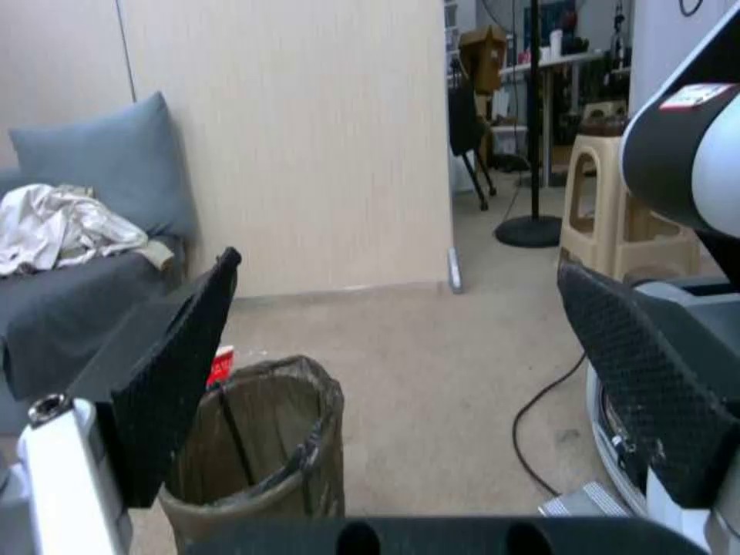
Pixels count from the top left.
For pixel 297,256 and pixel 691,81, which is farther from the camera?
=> pixel 297,256
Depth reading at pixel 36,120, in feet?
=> 5.4
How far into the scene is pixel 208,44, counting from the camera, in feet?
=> 4.9
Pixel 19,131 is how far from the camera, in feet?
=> 4.9
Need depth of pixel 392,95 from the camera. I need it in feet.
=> 4.8
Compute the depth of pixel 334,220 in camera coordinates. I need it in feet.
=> 5.3
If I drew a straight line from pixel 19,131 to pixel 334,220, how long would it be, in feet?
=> 4.2
